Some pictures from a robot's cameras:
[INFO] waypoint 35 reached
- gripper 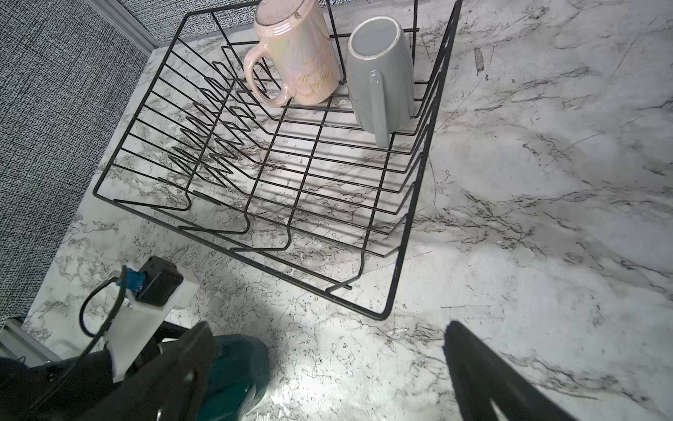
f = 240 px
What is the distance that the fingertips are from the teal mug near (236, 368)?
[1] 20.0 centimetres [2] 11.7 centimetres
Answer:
1
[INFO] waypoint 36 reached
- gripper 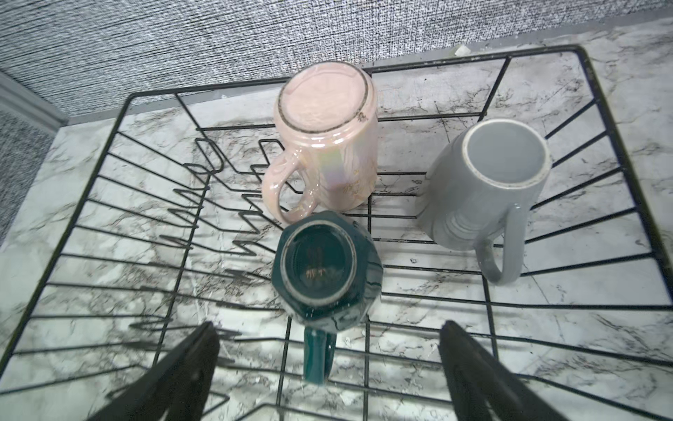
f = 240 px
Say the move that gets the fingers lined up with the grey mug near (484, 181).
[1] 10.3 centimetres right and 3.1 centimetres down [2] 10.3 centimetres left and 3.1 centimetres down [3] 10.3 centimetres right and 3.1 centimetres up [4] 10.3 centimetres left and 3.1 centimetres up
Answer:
3
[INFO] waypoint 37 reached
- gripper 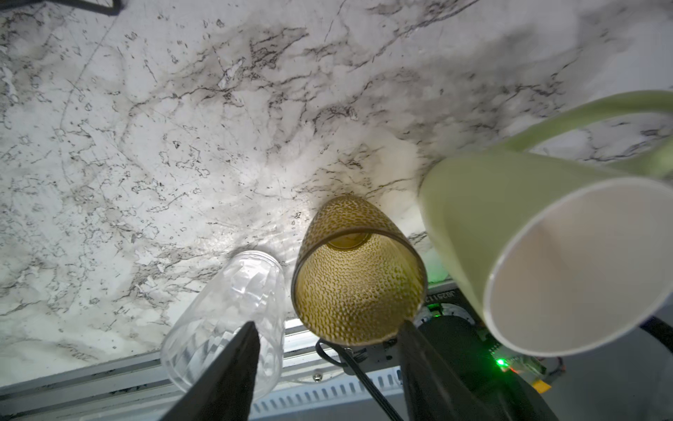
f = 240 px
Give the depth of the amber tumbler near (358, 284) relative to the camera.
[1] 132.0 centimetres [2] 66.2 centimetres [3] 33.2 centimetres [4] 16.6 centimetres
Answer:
4
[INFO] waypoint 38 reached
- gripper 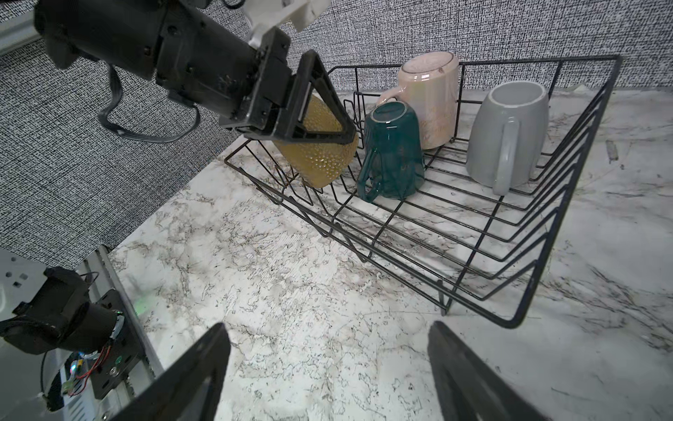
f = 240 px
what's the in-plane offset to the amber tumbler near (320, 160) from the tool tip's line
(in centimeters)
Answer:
0.4 centimetres left and 1.9 centimetres up
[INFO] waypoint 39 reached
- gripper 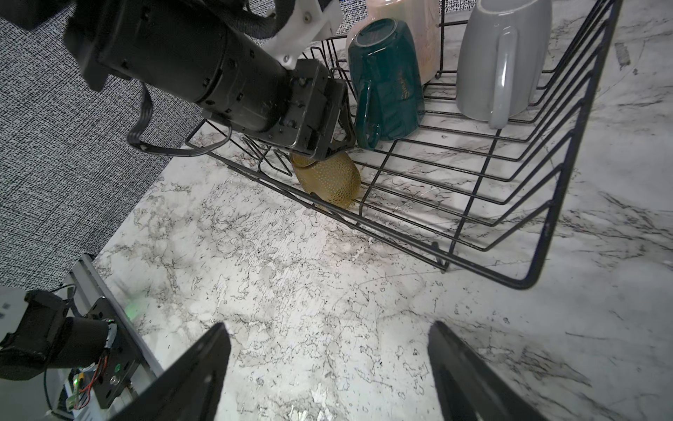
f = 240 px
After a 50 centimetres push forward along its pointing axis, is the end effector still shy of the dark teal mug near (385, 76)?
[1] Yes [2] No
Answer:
2
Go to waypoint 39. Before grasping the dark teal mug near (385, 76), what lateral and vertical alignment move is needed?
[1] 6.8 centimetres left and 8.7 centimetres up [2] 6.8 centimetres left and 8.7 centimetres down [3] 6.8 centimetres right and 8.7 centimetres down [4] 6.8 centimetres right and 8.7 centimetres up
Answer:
4
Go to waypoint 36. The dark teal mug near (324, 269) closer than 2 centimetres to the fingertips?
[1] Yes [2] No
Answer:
2
